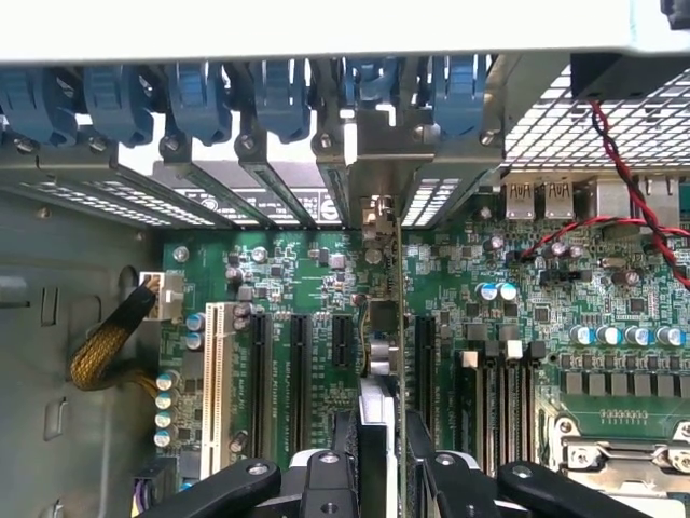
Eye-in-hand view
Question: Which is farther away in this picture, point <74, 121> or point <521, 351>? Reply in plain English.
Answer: As for point <74, 121> and point <521, 351>, the farther away is point <521, 351>.

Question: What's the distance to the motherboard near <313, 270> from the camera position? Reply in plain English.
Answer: The camera sees the motherboard near <313, 270> at a depth of 21.8 cm.

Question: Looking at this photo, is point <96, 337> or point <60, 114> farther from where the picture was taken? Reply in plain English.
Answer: Seen from the camera, of point <96, 337> and point <60, 114> the further one is point <96, 337>.

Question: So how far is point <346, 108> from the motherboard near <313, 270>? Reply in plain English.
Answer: In the real scene, point <346, 108> and the motherboard near <313, 270> are separated by 12.0 cm, point to point.

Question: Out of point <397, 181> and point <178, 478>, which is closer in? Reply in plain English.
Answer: Of the two, point <397, 181> and point <178, 478>, the one nearest the camera is point <397, 181>.

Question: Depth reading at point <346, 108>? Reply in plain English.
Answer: By my estimate, point <346, 108> is 10.8 cm from the camera.

